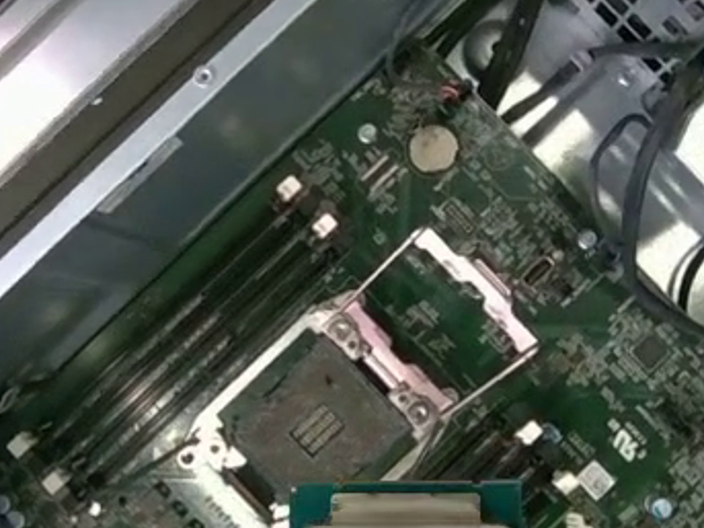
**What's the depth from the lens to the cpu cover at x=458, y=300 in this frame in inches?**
~13.2 inches

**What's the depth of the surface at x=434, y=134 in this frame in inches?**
~13.1 inches

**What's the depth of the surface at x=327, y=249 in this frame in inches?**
~12.8 inches

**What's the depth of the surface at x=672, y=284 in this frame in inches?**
~13.7 inches

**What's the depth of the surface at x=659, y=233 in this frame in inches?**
~13.8 inches

